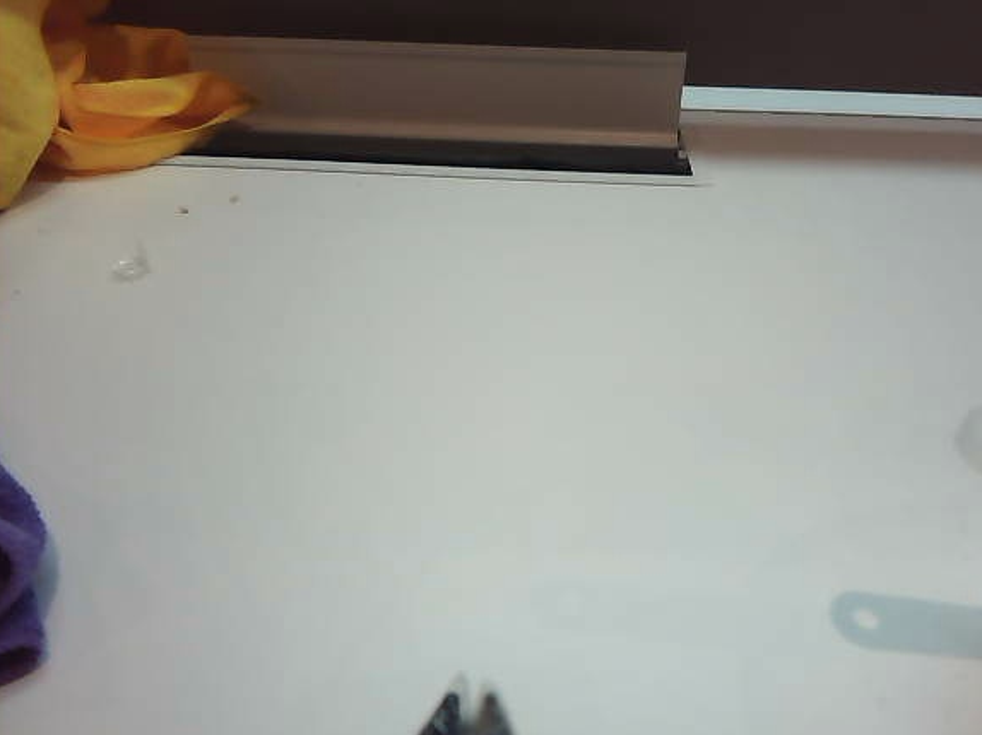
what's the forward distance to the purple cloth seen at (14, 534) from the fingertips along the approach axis 0.116 metres
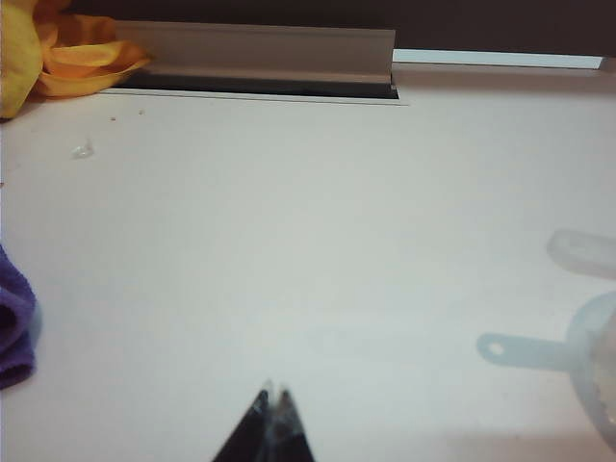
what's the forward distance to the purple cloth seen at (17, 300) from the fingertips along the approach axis 0.116 metres
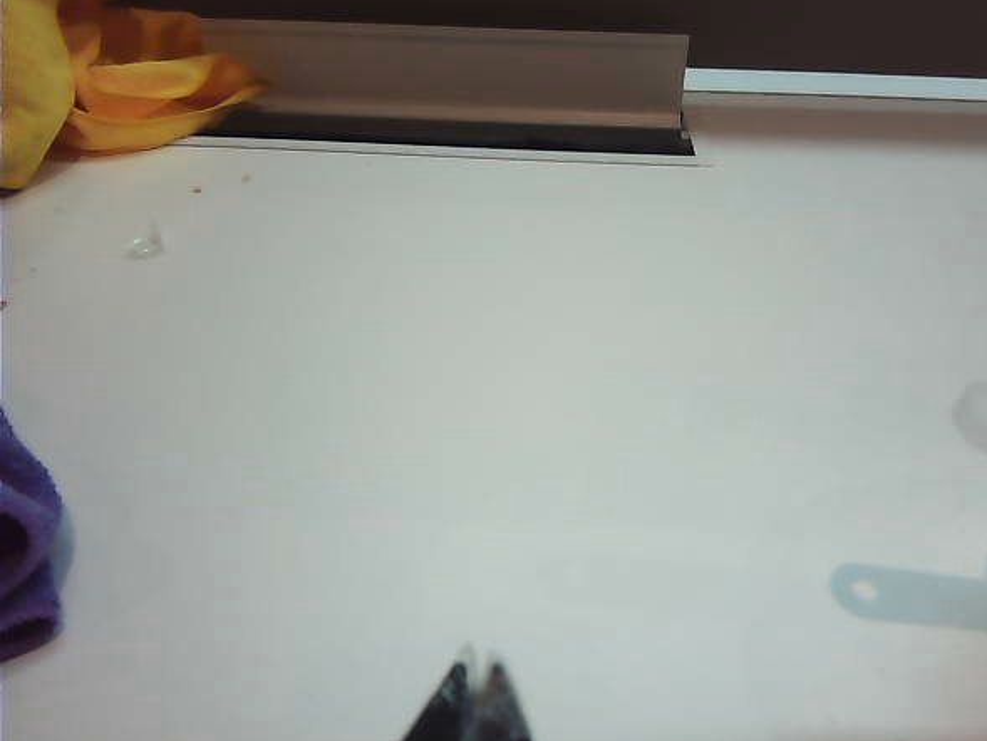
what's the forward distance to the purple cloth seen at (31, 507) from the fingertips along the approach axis 0.116 metres
